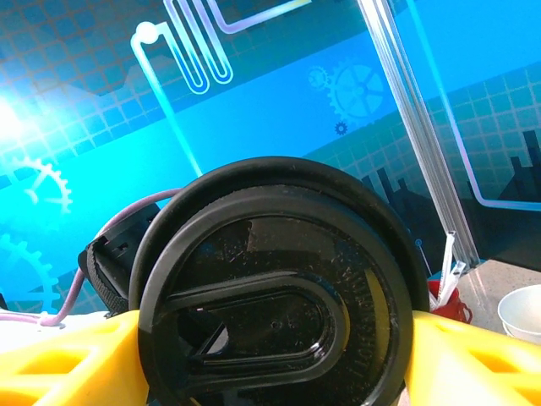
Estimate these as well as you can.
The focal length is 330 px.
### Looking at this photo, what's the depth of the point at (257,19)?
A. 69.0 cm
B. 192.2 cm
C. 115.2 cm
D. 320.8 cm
A

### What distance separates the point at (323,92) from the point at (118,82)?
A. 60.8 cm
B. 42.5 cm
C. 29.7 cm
B

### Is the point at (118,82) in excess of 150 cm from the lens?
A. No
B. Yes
A

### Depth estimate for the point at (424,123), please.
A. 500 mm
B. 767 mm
B

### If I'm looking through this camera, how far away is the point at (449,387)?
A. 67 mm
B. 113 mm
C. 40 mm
A

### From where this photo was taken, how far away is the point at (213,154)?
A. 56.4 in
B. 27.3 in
B

